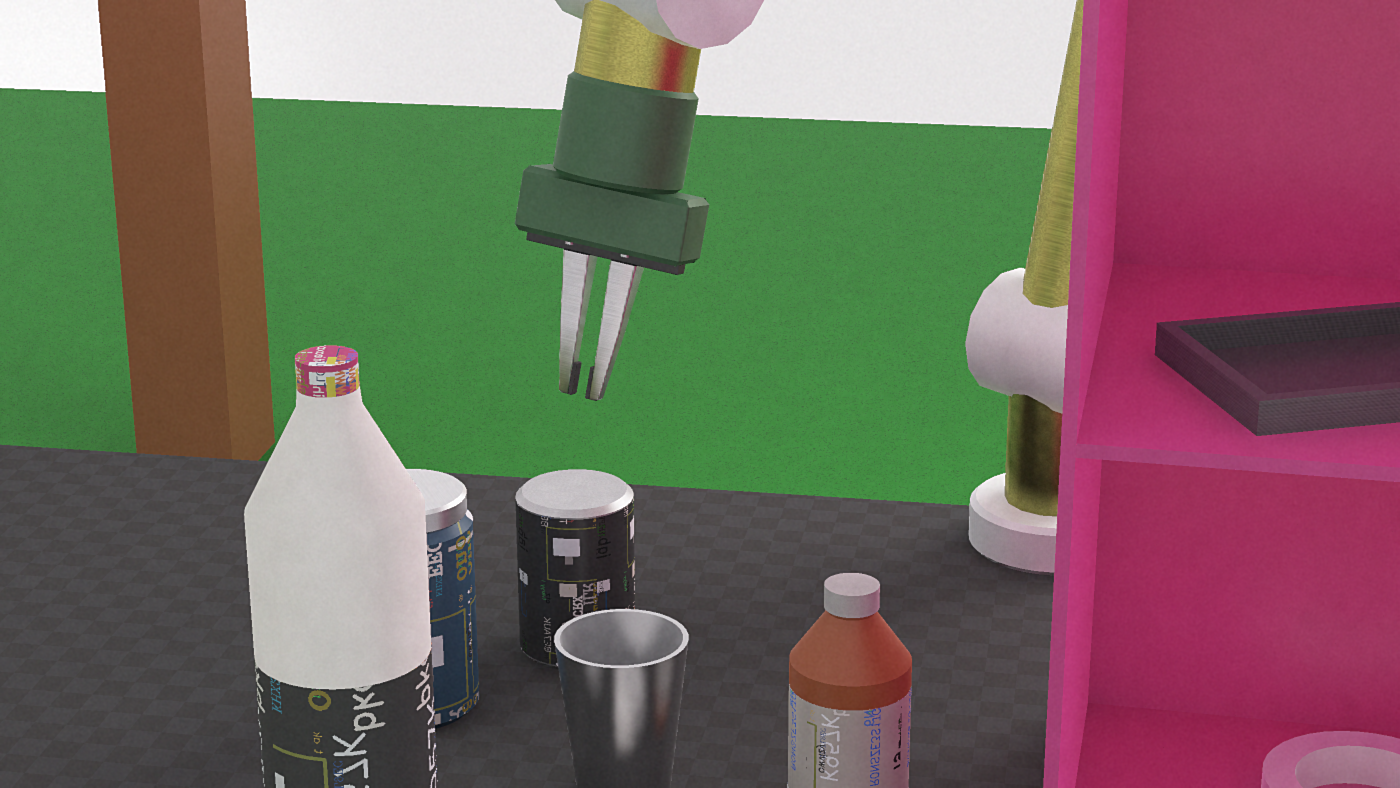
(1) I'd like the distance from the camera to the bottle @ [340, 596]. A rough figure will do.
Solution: The depth is 1.2 metres.
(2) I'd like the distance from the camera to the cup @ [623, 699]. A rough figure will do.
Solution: The depth is 1.4 metres.
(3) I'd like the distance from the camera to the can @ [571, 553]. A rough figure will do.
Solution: The depth is 1.5 metres.
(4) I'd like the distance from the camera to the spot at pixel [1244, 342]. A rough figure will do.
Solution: The depth is 1.3 metres.
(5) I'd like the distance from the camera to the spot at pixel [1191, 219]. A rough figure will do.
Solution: The depth is 1.4 metres.
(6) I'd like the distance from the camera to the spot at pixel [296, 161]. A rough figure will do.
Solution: The depth is 5.6 metres.
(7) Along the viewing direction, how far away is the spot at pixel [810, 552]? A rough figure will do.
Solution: Looks like 1.7 metres.
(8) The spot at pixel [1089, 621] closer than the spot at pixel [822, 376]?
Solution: Yep
